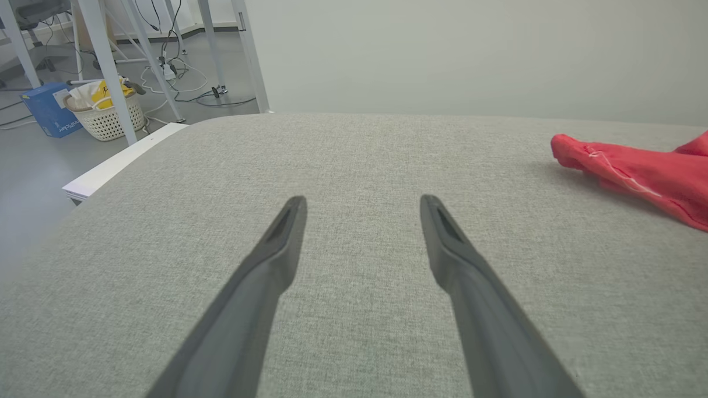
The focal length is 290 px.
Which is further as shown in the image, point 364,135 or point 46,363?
point 364,135

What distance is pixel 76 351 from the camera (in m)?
0.164

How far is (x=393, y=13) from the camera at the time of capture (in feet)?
1.634

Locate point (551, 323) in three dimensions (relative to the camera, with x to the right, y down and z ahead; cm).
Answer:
(11.2, 7.0, 16.1)

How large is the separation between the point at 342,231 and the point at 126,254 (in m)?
0.169

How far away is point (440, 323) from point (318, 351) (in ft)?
0.229

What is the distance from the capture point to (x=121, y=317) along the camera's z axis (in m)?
0.178

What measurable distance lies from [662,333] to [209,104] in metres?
1.597

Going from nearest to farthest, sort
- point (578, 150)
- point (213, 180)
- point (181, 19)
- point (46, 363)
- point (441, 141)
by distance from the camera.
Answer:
point (46, 363) → point (578, 150) → point (213, 180) → point (441, 141) → point (181, 19)

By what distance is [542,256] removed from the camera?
0.628 feet

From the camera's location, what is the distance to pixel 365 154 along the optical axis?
293 millimetres

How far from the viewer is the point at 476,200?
0.769ft

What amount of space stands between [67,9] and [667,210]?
2.837 meters

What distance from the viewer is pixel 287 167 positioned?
0.285 m

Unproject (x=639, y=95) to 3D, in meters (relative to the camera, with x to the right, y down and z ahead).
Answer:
(0.545, -0.197, 0.515)

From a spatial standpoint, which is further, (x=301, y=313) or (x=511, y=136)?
(x=511, y=136)

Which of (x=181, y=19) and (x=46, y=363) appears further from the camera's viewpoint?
(x=181, y=19)

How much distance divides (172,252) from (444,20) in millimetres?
547

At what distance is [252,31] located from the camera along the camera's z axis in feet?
1.854

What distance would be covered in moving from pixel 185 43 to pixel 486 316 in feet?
10.252

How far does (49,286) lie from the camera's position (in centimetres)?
20.0

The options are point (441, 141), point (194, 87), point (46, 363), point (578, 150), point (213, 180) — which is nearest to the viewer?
point (46, 363)

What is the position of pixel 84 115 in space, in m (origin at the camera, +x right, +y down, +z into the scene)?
(-1.062, -0.328, 1.058)
